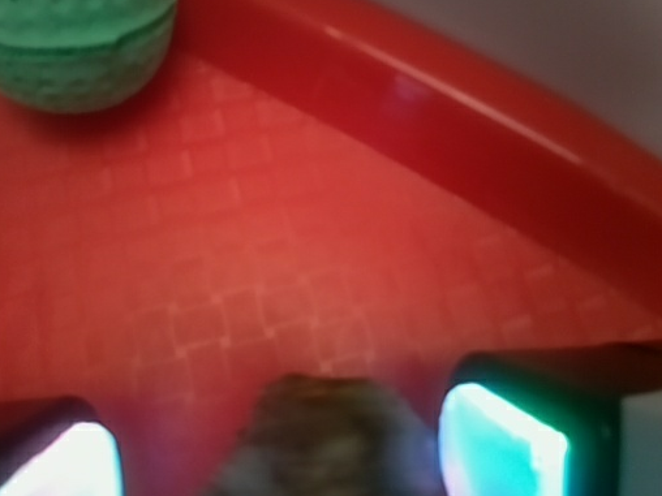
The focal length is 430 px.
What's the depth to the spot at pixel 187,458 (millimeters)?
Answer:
71
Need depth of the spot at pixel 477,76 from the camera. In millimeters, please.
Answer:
82
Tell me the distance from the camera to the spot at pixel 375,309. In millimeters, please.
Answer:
83
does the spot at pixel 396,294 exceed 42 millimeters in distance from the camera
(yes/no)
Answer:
Yes
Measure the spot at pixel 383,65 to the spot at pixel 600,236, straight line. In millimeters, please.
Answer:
52
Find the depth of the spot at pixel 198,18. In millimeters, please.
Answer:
87
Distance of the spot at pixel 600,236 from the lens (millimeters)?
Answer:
85
